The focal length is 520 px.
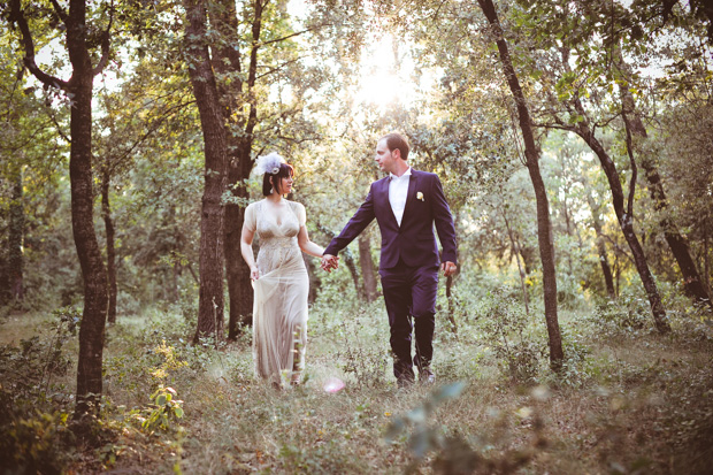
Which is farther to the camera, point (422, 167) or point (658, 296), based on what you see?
point (422, 167)

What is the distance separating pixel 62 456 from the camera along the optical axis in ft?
11.2

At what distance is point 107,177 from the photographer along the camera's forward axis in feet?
45.8

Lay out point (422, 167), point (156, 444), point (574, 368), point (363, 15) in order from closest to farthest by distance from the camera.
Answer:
point (156, 444) → point (574, 368) → point (363, 15) → point (422, 167)

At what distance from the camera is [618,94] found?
353 inches

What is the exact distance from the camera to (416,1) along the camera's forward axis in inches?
264

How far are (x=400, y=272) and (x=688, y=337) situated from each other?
5524 millimetres

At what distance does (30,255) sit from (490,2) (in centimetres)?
3037

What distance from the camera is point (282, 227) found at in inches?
261

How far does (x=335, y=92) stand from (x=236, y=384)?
955 centimetres

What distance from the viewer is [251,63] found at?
1314 cm

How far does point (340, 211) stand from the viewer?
22.5 metres

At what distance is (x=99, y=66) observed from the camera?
4992mm

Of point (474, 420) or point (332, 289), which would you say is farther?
point (332, 289)

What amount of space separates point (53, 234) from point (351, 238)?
3275 centimetres

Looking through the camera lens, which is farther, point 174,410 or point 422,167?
point 422,167

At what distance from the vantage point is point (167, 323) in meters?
16.3

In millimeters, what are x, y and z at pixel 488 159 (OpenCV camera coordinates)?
(2745, -1630, 10781)

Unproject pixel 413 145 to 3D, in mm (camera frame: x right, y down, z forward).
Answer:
(1250, -2020, 11359)

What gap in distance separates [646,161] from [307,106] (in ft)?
28.0

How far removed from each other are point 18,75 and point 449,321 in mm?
8338

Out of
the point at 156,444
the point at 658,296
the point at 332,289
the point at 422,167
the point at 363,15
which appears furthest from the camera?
the point at 332,289

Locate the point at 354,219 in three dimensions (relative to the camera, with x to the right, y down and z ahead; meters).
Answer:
(-0.02, -0.22, 6.29)
